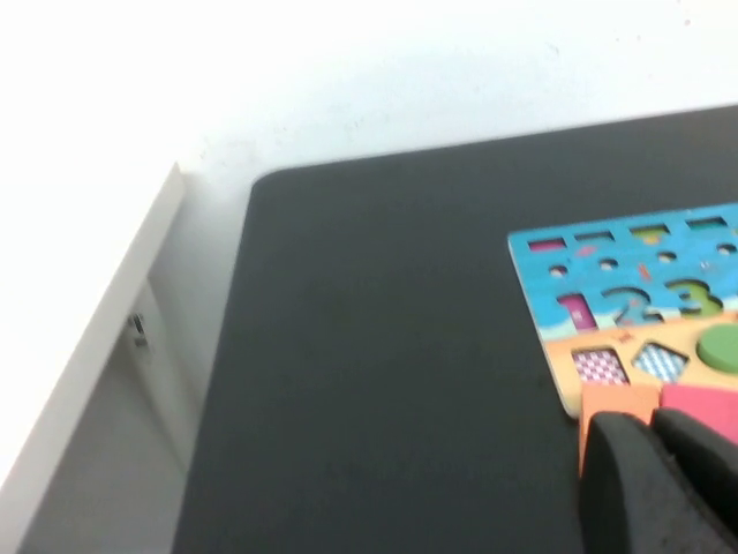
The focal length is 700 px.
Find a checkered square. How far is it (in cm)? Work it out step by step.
Position in the image: (597, 366)
Edges: (577, 366), (622, 366)
Apparent size = 622 - 577 = 45 px
True size: about 2.5 cm
Depth = focal length * true size / apparent size = 700 * 2.5 / 45 = 38.9 cm
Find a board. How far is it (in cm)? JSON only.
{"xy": [631, 297], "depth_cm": 45.1}
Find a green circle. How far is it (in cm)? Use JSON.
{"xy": [718, 341], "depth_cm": 39.7}
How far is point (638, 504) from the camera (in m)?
0.08
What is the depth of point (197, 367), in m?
0.82
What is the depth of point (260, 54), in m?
0.62
